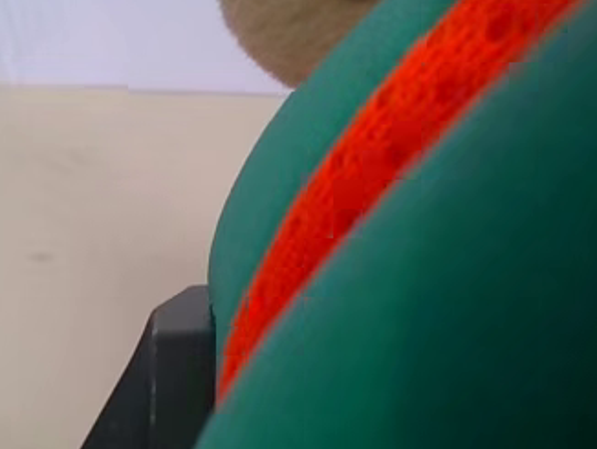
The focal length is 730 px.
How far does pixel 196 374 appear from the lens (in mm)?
71

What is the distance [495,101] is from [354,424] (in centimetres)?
2.7

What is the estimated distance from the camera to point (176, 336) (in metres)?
0.075

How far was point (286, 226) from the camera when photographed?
70mm

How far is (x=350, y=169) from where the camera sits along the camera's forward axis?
0.068m

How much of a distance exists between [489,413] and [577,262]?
0.012m

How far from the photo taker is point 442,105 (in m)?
0.064

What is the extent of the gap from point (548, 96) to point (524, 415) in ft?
0.074

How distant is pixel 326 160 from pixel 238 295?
0.018 metres

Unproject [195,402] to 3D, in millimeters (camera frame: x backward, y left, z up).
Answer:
(-68, 10, -17)

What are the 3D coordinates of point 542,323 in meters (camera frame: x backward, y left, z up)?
(-0.053, -0.017, -0.007)

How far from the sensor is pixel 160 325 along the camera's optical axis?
0.078 metres

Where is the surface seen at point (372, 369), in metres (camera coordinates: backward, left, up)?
(-0.055, -0.005, -0.011)

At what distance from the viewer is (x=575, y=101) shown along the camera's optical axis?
2.15 inches

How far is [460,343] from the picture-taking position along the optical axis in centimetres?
5.3

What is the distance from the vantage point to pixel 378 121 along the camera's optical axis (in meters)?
0.067
